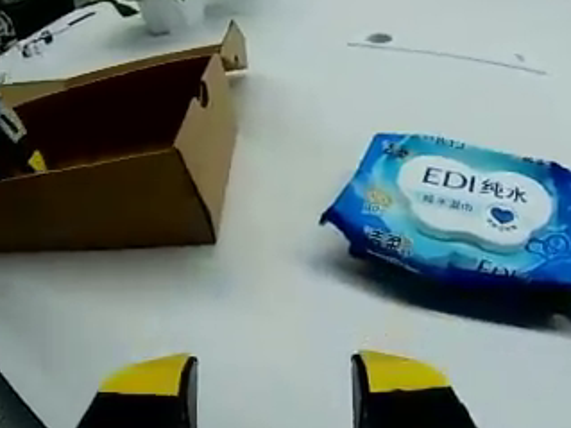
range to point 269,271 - 25.7cm
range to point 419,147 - 26.6cm
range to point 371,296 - 23.1cm
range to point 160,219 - 26.5cm
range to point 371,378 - 9.1cm
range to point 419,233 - 21.1cm
